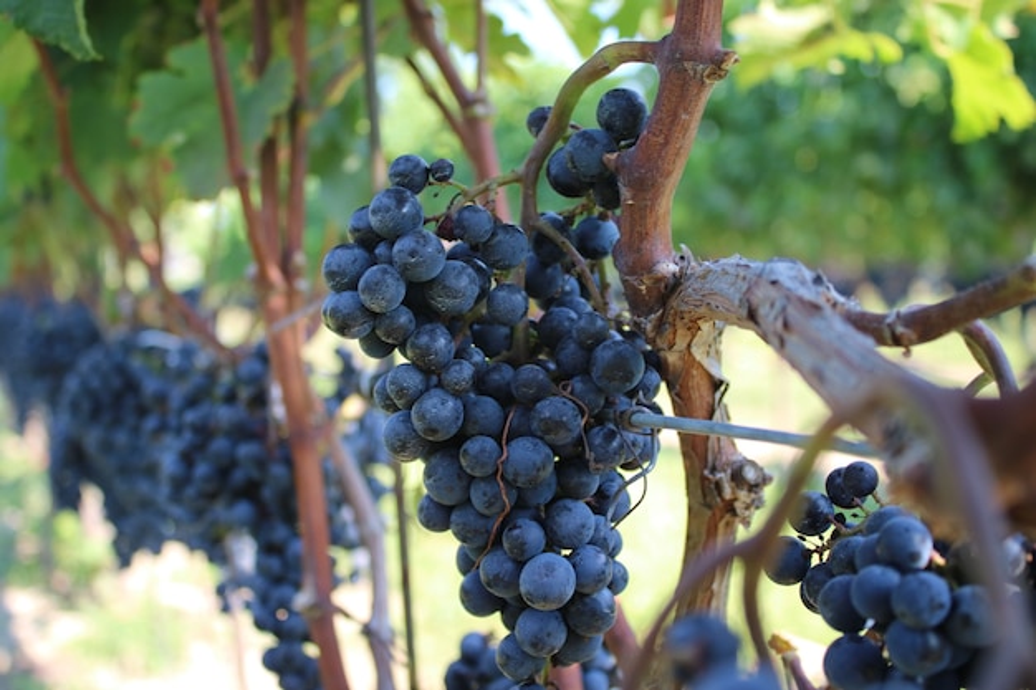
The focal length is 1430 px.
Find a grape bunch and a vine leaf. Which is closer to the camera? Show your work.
Grape bunch: at (505, 397), depth ≈ 43.1 cm
Vine leaf: at (199, 115), depth ≈ 71.5 cm
Comparison: 43.1 < 71.5
Closer to the camera: grape bunch
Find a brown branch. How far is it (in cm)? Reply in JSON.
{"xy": [106, 215], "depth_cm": 83.3}
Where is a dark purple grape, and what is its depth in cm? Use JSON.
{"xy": [917, 649], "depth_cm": 35.9}
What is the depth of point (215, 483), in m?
0.705
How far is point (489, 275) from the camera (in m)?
0.430
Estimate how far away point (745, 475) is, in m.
0.435
